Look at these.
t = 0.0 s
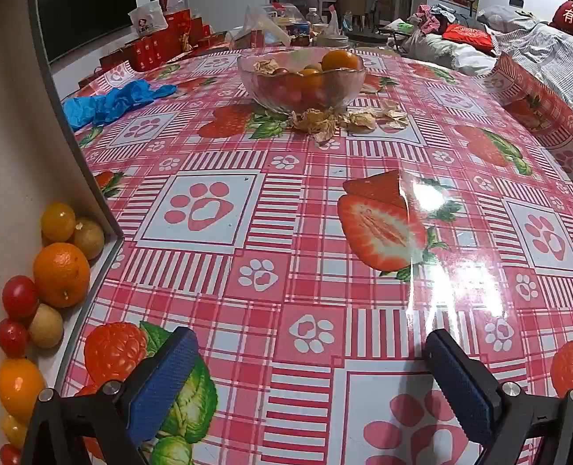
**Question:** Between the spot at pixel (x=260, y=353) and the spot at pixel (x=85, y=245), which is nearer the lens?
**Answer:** The spot at pixel (x=260, y=353).

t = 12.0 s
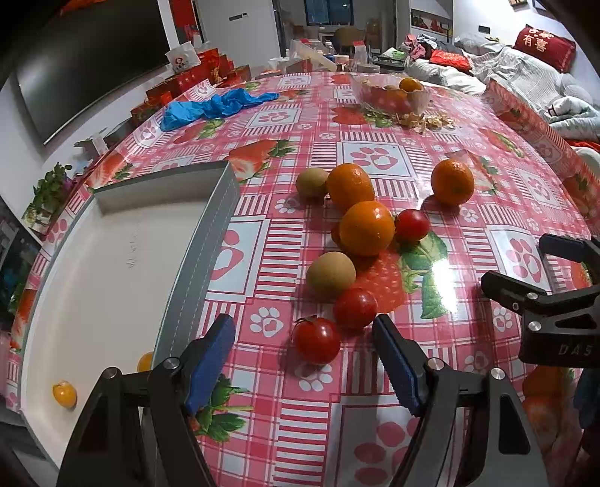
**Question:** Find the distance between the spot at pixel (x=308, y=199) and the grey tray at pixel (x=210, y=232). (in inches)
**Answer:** 3.3 inches.

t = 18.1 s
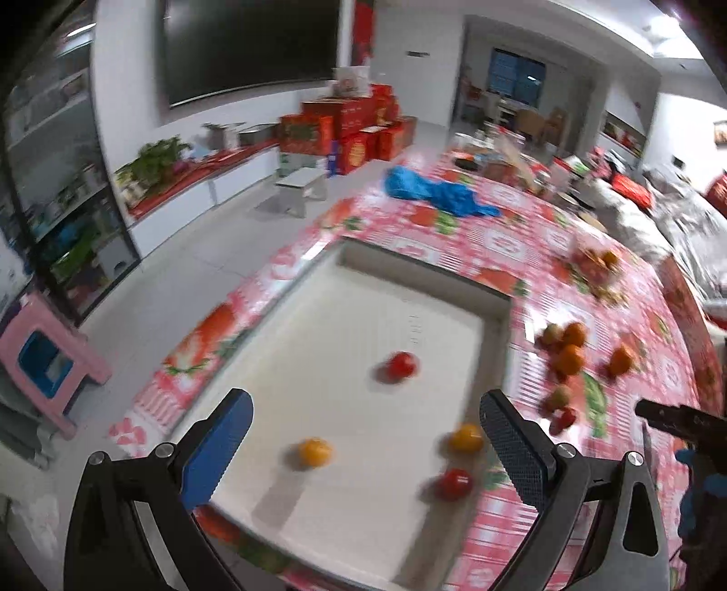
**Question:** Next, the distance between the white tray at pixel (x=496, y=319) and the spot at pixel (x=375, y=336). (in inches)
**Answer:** 5.4 inches.

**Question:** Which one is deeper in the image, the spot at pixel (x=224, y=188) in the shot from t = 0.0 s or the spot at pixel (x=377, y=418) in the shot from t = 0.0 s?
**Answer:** The spot at pixel (x=224, y=188) in the shot from t = 0.0 s.

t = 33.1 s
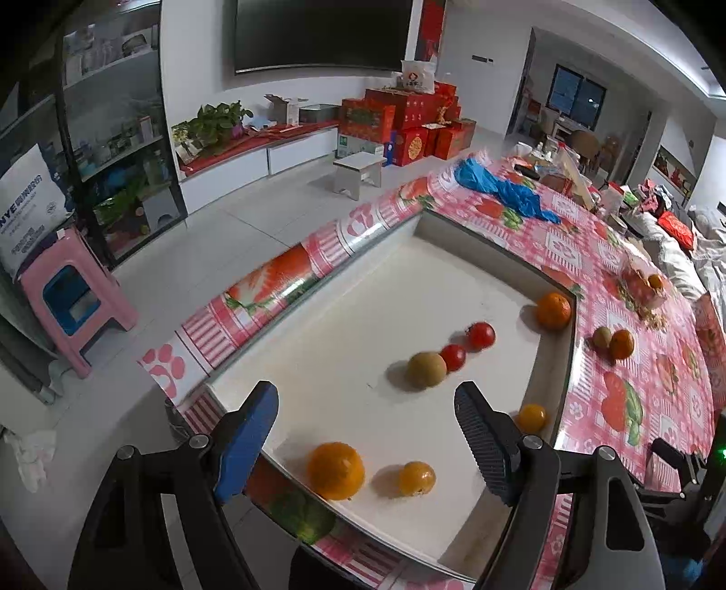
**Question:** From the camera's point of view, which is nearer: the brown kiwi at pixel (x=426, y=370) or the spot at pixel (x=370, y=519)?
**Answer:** The spot at pixel (x=370, y=519).

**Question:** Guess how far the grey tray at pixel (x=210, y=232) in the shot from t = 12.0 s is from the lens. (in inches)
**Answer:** 5.6 inches.

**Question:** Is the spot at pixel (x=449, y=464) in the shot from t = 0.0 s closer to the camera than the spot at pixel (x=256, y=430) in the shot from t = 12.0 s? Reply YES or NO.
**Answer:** YES.

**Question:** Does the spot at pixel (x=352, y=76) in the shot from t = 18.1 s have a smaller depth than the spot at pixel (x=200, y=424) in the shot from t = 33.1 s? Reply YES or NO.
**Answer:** NO.

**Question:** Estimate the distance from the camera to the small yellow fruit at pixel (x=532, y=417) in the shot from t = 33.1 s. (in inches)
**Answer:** 6.7 inches.

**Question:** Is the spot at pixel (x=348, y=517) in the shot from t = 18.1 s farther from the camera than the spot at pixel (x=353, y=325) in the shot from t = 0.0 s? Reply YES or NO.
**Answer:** YES.

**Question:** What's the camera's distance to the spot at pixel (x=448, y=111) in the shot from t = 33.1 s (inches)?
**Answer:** 83.2 inches.

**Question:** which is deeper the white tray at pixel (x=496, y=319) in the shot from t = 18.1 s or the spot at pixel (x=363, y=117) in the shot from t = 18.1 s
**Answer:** The spot at pixel (x=363, y=117) in the shot from t = 18.1 s.

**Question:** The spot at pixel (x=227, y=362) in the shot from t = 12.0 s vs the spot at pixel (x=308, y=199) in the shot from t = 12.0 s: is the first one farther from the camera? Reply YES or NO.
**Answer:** NO.

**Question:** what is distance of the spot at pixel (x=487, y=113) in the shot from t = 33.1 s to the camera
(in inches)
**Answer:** 126.8 inches.

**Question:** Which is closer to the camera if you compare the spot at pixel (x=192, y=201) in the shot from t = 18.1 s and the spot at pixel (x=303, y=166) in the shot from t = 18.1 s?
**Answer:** The spot at pixel (x=192, y=201) in the shot from t = 18.1 s.

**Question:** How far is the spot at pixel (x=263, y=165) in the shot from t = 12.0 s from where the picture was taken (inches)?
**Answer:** 8.7 inches.

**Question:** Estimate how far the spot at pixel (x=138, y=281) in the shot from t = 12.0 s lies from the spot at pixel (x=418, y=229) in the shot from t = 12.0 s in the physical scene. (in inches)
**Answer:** 8.3 inches.

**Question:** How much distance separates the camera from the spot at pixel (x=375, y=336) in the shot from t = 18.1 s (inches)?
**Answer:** 10.5 inches.

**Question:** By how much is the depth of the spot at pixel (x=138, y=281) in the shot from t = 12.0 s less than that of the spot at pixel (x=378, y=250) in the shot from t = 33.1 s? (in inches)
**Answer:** 4.6 inches.

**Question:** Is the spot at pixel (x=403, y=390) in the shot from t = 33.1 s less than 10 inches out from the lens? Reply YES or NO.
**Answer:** YES.

